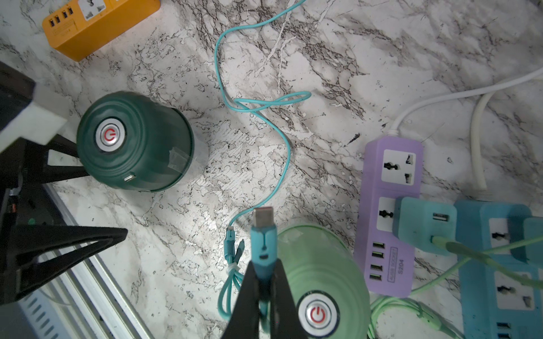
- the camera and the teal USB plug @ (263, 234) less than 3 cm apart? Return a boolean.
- false
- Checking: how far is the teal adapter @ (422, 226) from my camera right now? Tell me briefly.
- About 16.0 cm.
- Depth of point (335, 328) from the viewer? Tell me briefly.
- 12.7 cm from the camera.
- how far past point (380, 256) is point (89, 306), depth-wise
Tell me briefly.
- Roughly 5.9 cm.
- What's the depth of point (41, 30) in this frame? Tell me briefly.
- That's 31.0 cm.
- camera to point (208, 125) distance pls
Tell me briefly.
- About 26.8 cm.
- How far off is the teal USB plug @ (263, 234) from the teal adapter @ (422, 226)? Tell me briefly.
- Close to 16.0 cm.
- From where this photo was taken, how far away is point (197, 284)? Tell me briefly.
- About 25.0 cm.
